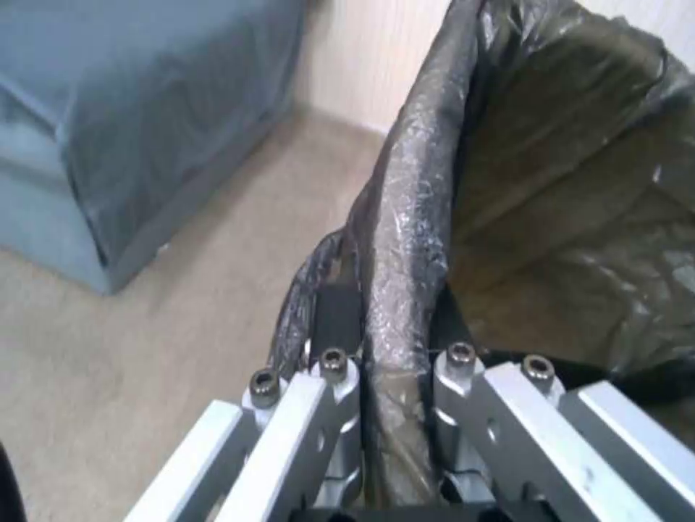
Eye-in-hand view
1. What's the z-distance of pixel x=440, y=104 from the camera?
The depth is 13.3 centimetres.
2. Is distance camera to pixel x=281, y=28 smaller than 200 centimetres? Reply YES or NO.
YES
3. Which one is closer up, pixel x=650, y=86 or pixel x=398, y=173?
The closer one is pixel x=398, y=173.
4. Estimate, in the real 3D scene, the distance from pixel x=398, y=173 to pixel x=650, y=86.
Somewhere around 14.3 centimetres.
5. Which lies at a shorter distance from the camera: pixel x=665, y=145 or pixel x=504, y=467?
Closer: pixel x=504, y=467
